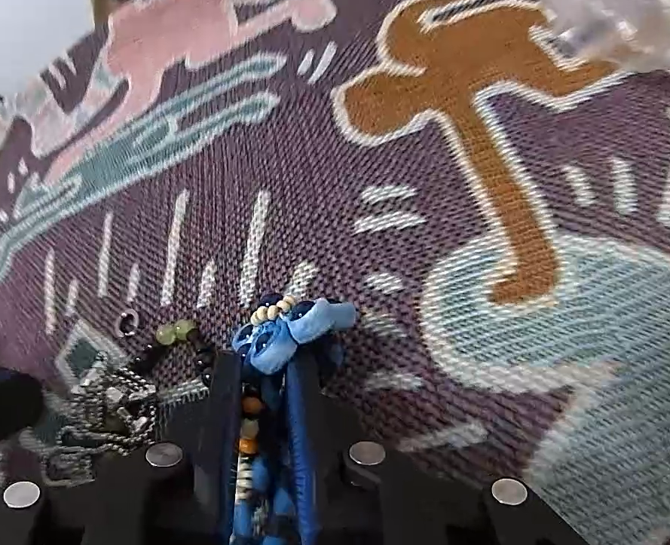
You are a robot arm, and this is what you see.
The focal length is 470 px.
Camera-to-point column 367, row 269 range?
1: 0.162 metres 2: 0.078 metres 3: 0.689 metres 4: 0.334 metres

1

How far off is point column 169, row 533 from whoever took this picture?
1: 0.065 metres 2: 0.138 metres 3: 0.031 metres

1

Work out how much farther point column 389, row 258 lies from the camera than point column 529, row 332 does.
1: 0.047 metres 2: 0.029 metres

2

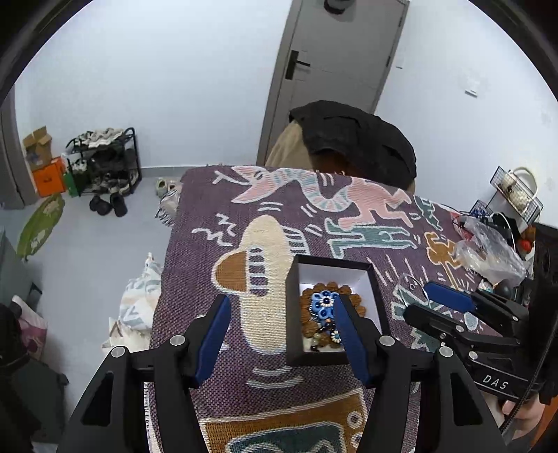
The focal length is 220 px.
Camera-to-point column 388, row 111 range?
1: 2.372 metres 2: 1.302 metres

2

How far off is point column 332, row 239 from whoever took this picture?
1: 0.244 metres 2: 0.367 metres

2

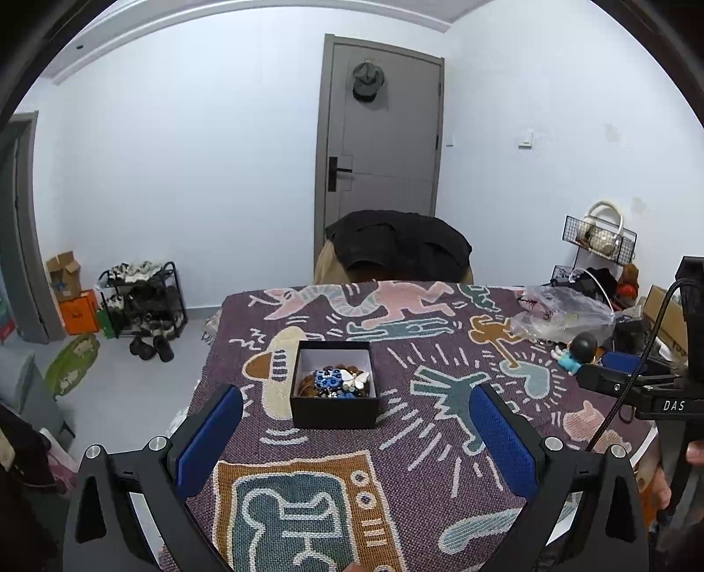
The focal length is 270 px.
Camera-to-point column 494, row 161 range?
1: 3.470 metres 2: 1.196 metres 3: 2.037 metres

2

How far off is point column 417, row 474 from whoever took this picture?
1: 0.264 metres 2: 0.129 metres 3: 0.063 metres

1

